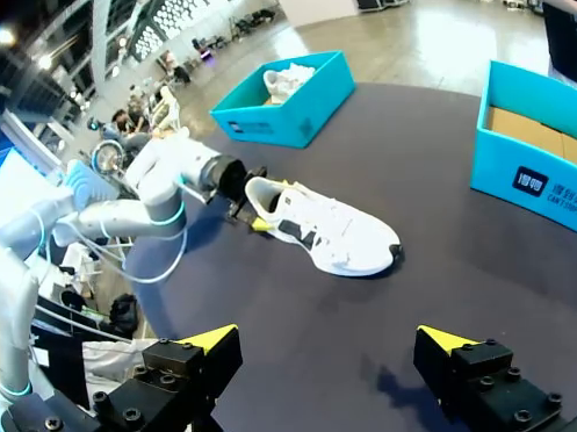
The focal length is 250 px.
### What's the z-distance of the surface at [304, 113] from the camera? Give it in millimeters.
580 mm.

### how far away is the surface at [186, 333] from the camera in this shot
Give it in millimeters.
503 mm.

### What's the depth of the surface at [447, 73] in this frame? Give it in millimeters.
1699 mm.

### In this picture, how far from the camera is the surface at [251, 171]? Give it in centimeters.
52.3 cm.

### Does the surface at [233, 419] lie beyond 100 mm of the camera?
Yes.

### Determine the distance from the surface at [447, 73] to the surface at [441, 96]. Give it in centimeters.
193.9 cm.

